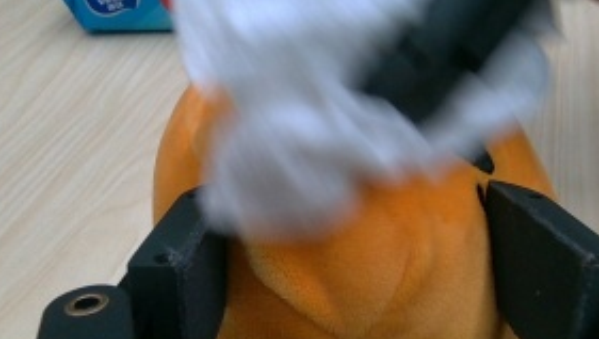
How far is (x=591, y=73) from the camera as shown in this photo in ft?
0.899

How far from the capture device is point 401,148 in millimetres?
80

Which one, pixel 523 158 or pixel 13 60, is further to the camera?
pixel 13 60

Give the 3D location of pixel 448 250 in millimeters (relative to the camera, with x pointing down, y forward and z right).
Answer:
(14, 80, 26)

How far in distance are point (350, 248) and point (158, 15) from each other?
0.910 ft

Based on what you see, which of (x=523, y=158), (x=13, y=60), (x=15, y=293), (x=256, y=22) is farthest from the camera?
(x=13, y=60)

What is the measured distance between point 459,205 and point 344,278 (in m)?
0.028

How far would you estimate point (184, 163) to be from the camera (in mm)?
98

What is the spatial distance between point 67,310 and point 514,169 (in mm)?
90

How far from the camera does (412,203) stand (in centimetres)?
8.0

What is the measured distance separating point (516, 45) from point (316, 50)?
0.147 feet

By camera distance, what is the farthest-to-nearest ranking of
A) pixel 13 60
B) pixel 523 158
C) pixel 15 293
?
pixel 13 60 → pixel 15 293 → pixel 523 158

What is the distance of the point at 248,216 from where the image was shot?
79 millimetres

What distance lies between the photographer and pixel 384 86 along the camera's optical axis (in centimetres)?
7.5

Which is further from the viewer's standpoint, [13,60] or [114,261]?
[13,60]

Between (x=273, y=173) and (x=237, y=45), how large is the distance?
0.066 ft

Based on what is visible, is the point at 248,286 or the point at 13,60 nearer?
the point at 248,286

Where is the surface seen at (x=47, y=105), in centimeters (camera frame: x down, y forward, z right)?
(-3.7, 27.5, -14.6)

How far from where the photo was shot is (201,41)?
0.069 meters

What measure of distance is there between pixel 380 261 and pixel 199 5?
48 millimetres

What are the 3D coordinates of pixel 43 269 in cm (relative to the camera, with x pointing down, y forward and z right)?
(4.3, 19.9, -10.9)

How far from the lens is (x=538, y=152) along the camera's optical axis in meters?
0.232

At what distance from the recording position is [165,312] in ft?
0.219
